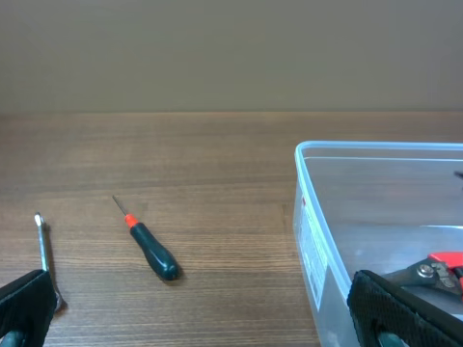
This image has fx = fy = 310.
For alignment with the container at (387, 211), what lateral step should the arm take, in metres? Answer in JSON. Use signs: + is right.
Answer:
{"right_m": 0.197}
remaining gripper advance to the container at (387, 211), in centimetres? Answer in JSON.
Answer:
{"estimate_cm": 21.3}
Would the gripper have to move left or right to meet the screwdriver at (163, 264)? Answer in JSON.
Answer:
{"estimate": "left"}
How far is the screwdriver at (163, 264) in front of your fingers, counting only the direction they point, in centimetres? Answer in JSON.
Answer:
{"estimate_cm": 15.3}
